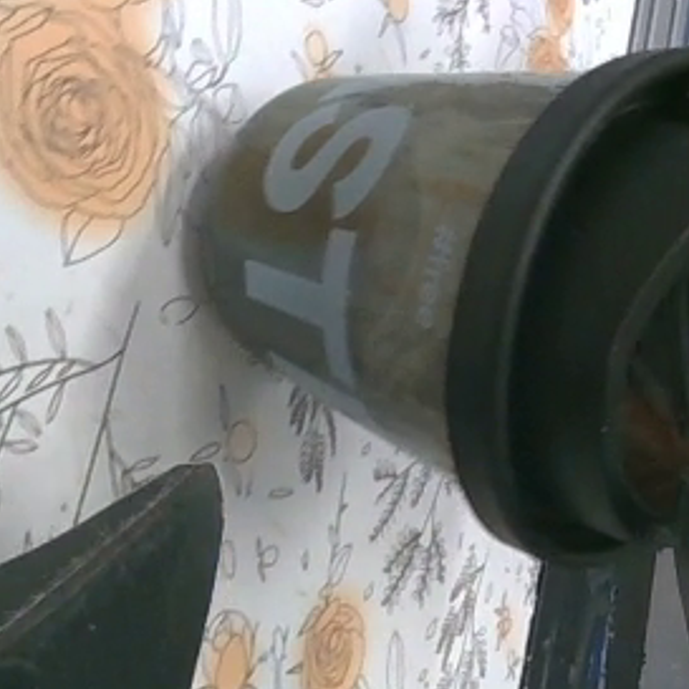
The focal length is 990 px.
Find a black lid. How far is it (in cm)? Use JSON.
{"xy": [644, 299], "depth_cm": 13.0}
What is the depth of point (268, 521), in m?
0.226
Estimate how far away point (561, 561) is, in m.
0.160
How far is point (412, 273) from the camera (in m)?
0.147
